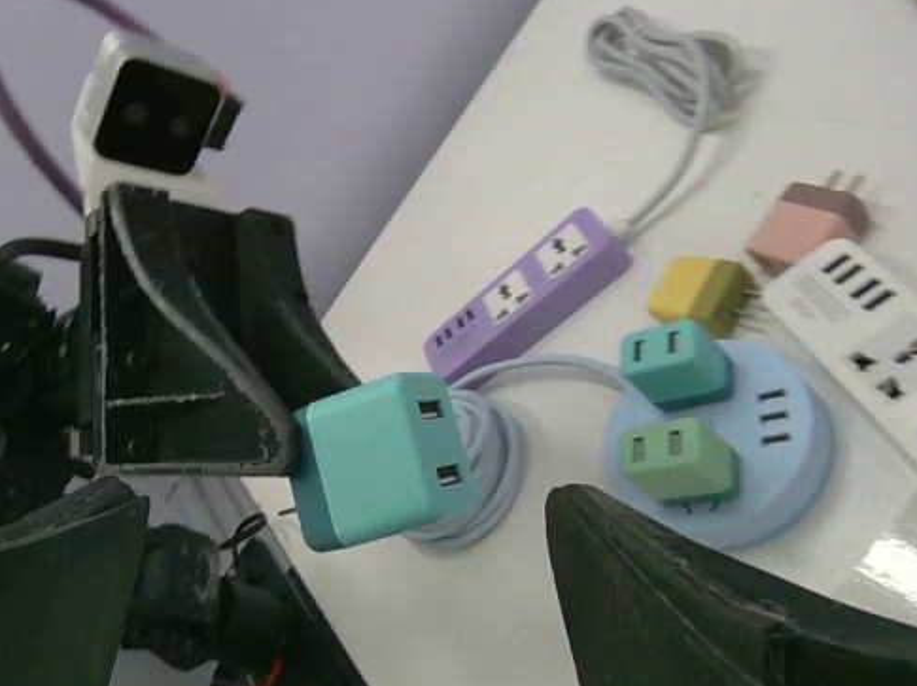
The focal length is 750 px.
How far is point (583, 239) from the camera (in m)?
0.496
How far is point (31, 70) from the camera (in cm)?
62.4
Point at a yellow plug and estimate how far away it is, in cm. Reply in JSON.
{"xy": [711, 290], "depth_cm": 41.2}
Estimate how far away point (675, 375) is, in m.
0.362
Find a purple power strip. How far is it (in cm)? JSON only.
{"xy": [581, 256], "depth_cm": 49.2}
